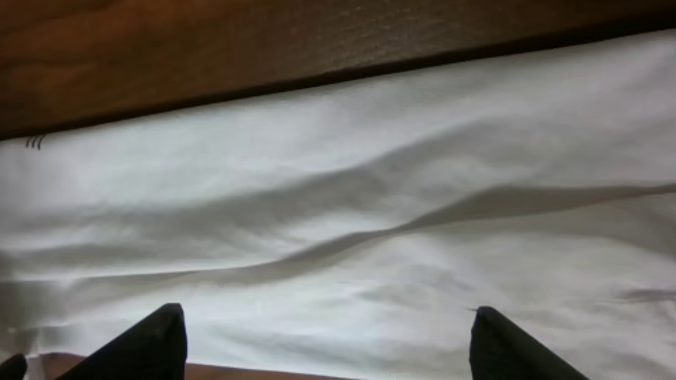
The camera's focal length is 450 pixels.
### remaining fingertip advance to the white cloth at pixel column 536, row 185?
7.4cm

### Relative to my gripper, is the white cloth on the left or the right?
right

